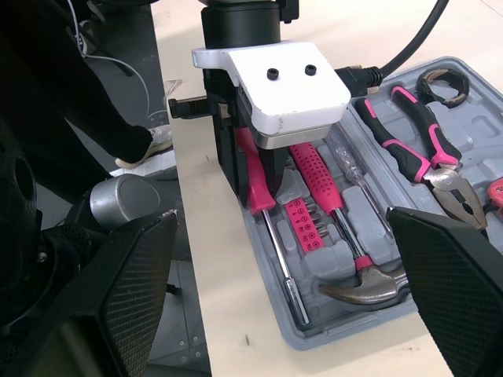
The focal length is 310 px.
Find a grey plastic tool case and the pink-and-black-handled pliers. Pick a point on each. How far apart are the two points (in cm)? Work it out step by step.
Grey plastic tool case: at (472, 125), depth ≈ 26.4 cm
Pink-and-black-handled pliers: at (453, 192), depth ≈ 22.5 cm
Difference in the image plane ≈ 7.2 cm
Depth difference = 26.4 - 22.5 = 3.9 cm
Straight-line distance = √(difference in the image plane² + depth difference²) = √(7.2² + 3.9²) = 8.2 cm
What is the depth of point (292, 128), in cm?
13.9
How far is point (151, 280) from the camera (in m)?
0.077
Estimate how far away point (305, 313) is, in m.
0.216
